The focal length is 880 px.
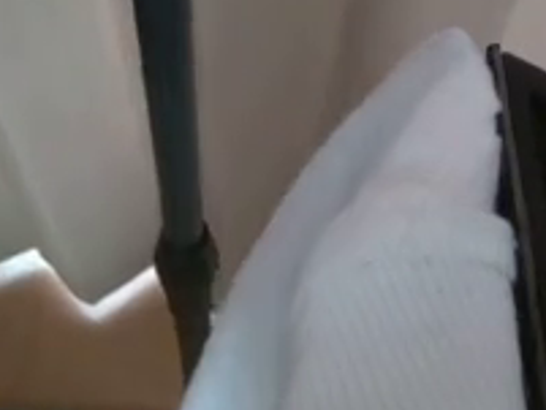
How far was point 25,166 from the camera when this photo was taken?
98.4 centimetres

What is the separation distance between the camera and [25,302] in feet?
4.53

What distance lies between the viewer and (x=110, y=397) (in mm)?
1319

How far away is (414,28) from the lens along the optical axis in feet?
2.47

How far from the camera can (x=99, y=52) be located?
850mm

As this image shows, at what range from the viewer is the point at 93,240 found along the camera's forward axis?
1.19m

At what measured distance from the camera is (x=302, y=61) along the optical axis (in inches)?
32.20

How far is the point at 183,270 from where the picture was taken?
1.660ft

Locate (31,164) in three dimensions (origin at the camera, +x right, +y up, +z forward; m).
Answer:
(-0.250, 0.045, 0.987)

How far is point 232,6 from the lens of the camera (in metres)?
0.71
